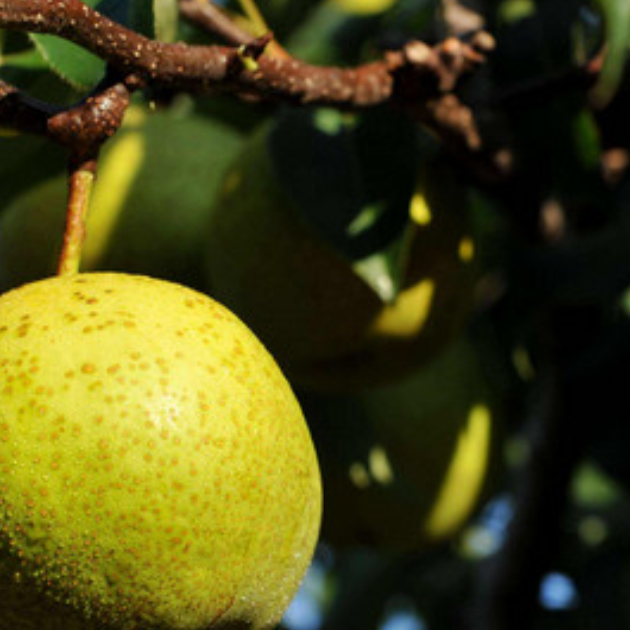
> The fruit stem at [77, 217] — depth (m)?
around 0.380 m
